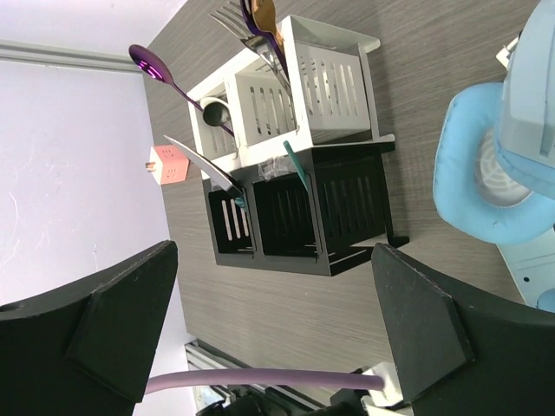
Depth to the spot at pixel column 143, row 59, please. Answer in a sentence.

Relative to the camera, the spot at pixel column 143, row 59 sits at a depth of 37 cm.

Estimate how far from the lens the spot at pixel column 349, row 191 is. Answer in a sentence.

From where the picture was taken, the spot at pixel column 349, row 191 is about 32 cm away.

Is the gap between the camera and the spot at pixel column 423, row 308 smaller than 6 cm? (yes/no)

no

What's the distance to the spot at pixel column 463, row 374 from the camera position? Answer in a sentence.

The spot at pixel column 463, row 374 appears at a camera distance of 8 cm.

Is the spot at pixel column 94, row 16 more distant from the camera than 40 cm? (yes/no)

yes

